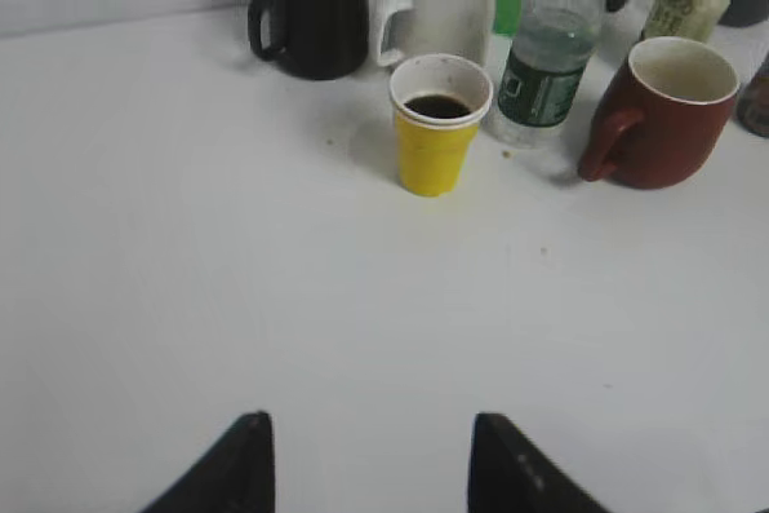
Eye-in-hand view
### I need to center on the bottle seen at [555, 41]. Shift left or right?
right

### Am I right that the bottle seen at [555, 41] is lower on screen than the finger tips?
no

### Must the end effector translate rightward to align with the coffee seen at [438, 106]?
yes

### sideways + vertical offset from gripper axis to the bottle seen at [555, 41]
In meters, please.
right by 0.135 meters / up by 0.076 meters

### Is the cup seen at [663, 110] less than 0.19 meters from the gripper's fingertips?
no

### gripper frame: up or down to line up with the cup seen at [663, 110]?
up

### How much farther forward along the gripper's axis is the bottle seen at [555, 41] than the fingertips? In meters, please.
0.384 meters

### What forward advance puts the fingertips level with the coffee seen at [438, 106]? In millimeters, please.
387 millimeters

